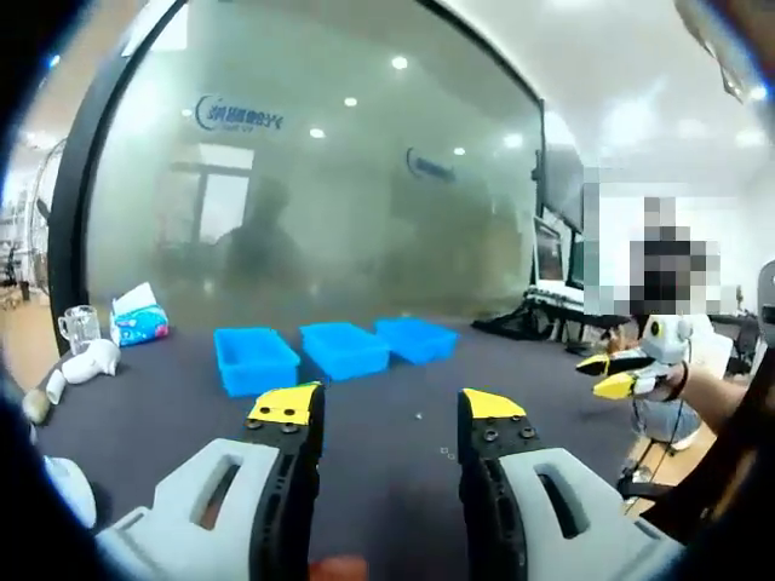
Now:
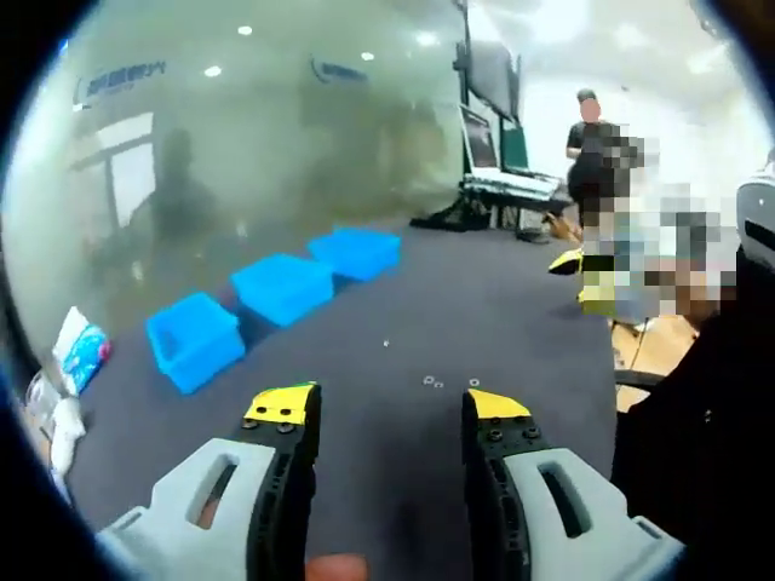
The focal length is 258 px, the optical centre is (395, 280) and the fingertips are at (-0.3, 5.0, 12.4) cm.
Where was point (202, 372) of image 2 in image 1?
[253, 386]
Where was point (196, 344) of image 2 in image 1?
[256, 363]
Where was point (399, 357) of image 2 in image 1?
[427, 430]
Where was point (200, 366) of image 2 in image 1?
[253, 381]
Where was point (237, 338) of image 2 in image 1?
[294, 374]
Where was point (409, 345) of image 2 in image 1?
[439, 422]
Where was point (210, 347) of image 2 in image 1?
[267, 370]
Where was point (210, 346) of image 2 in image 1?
[267, 369]
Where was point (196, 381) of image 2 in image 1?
[245, 391]
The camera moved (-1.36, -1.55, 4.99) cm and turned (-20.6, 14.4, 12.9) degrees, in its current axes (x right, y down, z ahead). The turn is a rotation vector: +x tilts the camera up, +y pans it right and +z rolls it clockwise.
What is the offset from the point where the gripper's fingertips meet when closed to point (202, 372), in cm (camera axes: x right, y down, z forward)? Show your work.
Match in image 1: (253, 386)
Lens distortion: too large to triangulate
Estimated depth ≈ 22.7 cm
Right of the camera ≈ -22.9 cm
Down from the camera ≈ 10.9 cm
Offset = (right, down, depth) − fingertips = (-22.9, 10.9, 22.7) − (-0.3, 5.0, 12.4) = (-22.6, 5.9, 10.3) cm
Would the fingertips close on that exact spot? no
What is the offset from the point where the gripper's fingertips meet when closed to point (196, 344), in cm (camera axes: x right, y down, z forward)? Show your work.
Match in image 1: (256, 363)
Lens distortion: too large to triangulate
Estimated depth ≈ 21.8 cm
Right of the camera ≈ -22.3 cm
Down from the camera ≈ 7.2 cm
Offset = (right, down, depth) − fingertips = (-22.3, 7.2, 21.8) − (-0.3, 5.0, 12.4) = (-22.0, 2.2, 9.4) cm
Would the fingertips close on that exact spot? no
